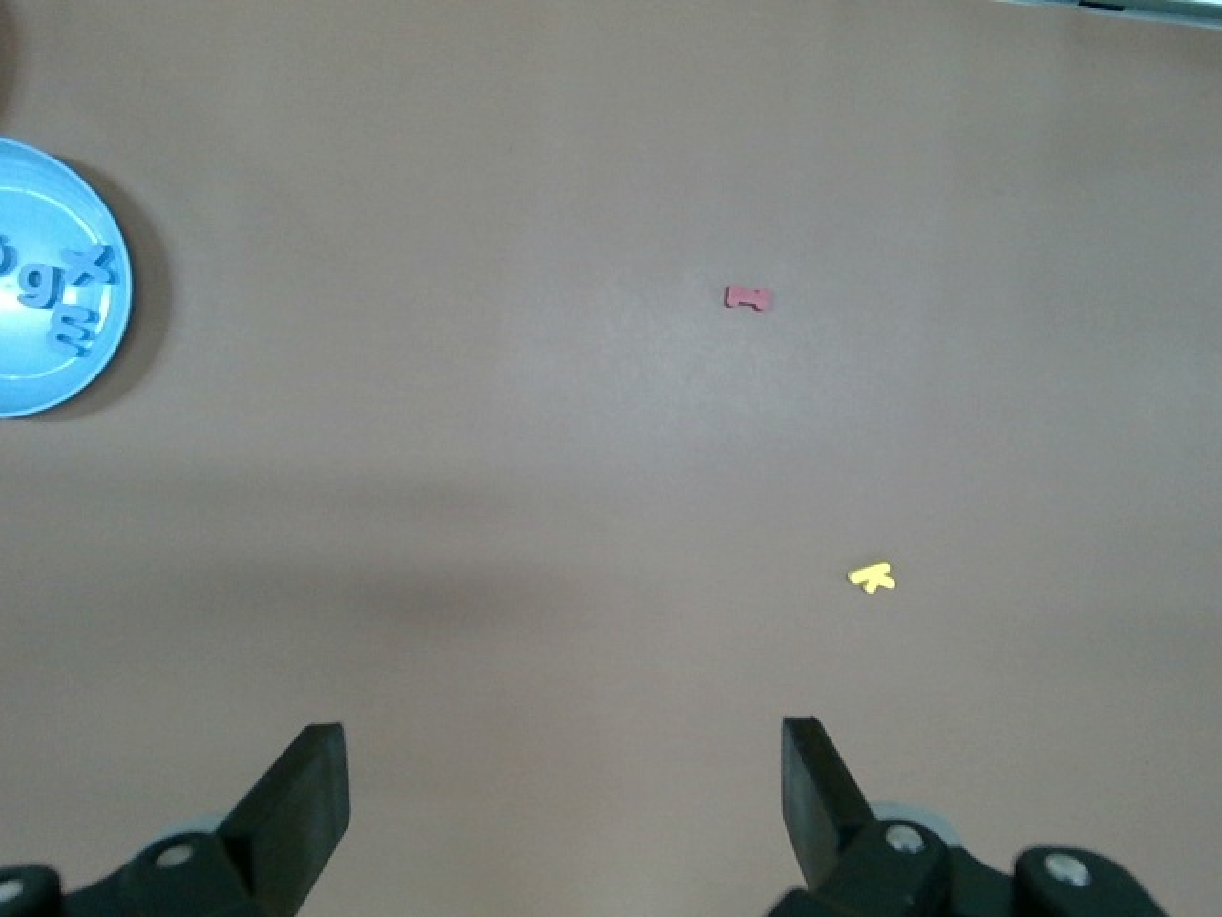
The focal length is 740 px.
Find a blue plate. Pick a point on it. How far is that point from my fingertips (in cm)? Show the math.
Where the fingertips would meet: pixel (566, 730), depth ≈ 16.4 cm
Blue plate: pixel (65, 266), depth ≈ 53.9 cm
Ahead = object depth − fingertip depth = 53.9 − 16.4 = 37.5 cm
Right of the fingertips ≈ -39.4 cm
Down from the fingertips ≈ -20.4 cm
Total distance = √(ahead² + right² + down²) = √(37.5² + (-39.4)² + (-20.4)²) = 58.1 cm
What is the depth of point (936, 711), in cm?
61.4
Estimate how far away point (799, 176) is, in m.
0.576
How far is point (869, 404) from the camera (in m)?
0.593
